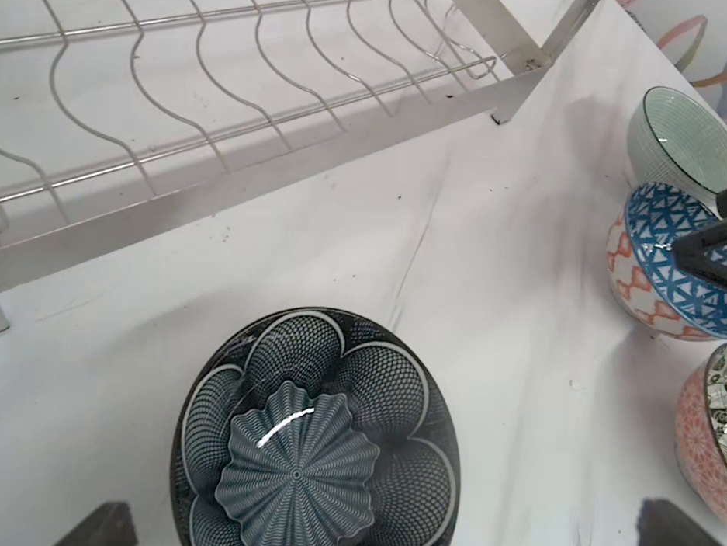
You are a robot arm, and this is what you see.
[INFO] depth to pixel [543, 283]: 37.2 centimetres.
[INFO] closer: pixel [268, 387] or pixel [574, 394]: Pixel [268, 387].
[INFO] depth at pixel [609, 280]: 40.0 centimetres.
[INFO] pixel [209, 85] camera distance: 33.5 centimetres.
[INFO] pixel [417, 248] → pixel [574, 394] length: 13.5 centimetres.
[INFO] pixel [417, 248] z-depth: 34.4 centimetres.
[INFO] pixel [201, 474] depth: 21.0 centimetres.
